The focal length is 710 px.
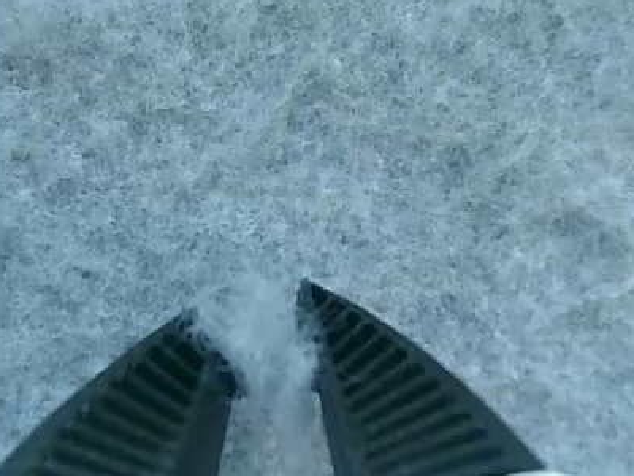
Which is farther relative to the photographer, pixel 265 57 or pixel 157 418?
pixel 265 57

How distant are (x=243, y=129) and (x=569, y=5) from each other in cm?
6.5

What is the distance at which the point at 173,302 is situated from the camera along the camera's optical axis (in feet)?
0.431

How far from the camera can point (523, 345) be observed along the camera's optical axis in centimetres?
13.2

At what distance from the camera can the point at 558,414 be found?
132 millimetres

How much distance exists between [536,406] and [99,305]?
8.1 centimetres

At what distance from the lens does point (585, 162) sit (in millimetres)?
132

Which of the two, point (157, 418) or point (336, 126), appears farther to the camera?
point (336, 126)

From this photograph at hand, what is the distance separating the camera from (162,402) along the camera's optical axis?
0.332 feet

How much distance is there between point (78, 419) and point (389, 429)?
0.132 ft

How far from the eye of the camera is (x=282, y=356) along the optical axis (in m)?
0.121

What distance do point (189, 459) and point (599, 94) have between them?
0.313 feet

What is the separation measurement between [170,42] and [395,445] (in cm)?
8.4

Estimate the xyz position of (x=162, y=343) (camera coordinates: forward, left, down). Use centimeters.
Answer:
(11.0, 2.4, 1.6)

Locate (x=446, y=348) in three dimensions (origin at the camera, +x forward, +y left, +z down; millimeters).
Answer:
(132, -23, 20)

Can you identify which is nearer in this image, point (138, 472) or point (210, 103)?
point (138, 472)

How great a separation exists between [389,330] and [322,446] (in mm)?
31

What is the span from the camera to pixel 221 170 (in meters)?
0.132

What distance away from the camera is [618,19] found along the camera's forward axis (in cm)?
13.3

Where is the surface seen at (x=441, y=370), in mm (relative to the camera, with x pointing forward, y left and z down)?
(104, -18, 19)

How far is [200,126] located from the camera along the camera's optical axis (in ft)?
0.434
